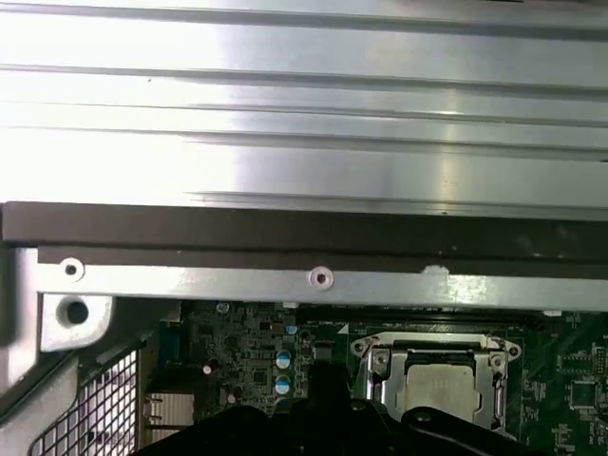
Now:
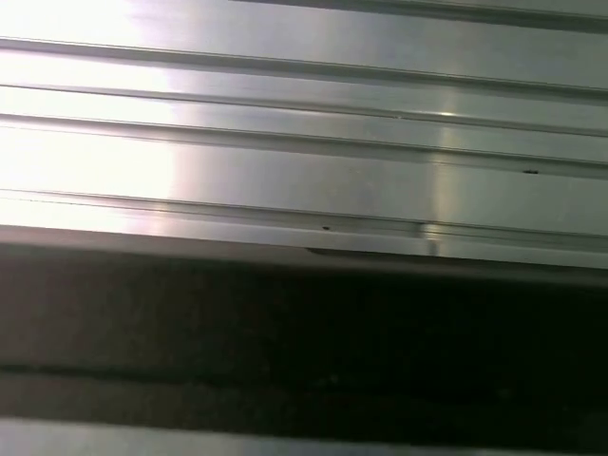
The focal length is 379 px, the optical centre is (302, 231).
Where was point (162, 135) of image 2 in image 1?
[315, 143]
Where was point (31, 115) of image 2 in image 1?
[210, 131]
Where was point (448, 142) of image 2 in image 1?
[544, 140]
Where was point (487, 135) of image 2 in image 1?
[576, 133]
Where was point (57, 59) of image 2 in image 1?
[229, 84]
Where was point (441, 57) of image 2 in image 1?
[540, 71]
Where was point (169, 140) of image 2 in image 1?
[320, 146]
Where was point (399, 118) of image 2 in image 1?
[506, 122]
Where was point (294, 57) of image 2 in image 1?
[422, 76]
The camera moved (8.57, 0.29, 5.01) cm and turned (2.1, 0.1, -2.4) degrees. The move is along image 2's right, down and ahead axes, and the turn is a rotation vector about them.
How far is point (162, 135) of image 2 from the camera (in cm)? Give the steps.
In image 1: (315, 143)
Lens distortion: small
Corrected for the turn = (315, 143) rotated by (-2.1, -0.1, 2.4) degrees = (318, 158)
Shift in x = 318 − 162 = 156 px
Pixels from centre = 318 − 302 = 16 px
Depth = (focal length × move right − pixels from centre × move ahead) ÷ shift = (379 × 8.57 − 16 × 5.01) ÷ 156 = (3248.03 − 80.16) ÷ 156 = 3167.87 ÷ 156 = 20.3 cm
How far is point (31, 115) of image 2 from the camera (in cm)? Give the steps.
In image 1: (210, 131)
Lens distortion: small
Corrected for the turn = (210, 131) rotated by (-2.1, -0.1, 2.4) degrees = (214, 142)
Shift in x = 214 − 31 = 183 px
Pixels from centre = 214 − 302 = -88 px
Depth = (focal length × move right − pixels from centre × move ahead) ÷ shift = (379 × 8.57 − (-88) × 5.01) ÷ 183 = (3248.03 − (-440.88)) ÷ 183 = 3688.91 ÷ 183 = 20.2 cm
